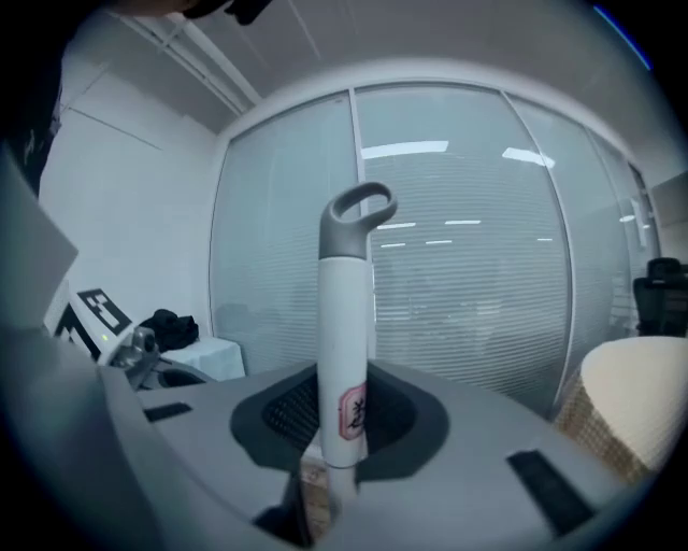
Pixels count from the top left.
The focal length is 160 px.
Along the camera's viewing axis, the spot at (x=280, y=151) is 83.4 cm out.
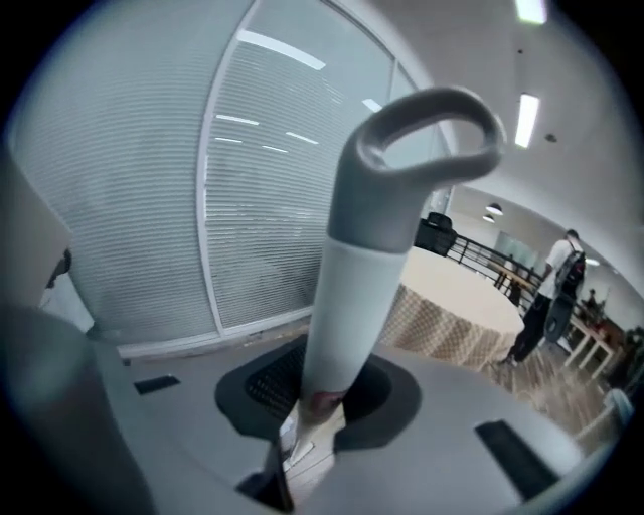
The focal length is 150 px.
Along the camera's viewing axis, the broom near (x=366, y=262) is 5.1 cm out.
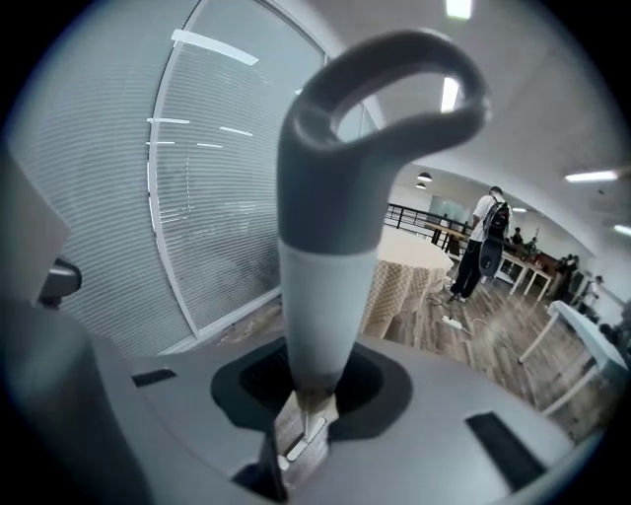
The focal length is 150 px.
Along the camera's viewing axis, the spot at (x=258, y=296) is 122.0 cm out.
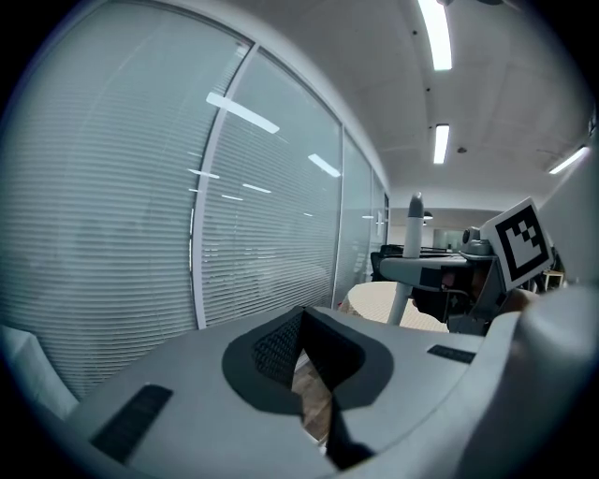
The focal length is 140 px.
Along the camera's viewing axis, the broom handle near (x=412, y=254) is 15.2 cm out.
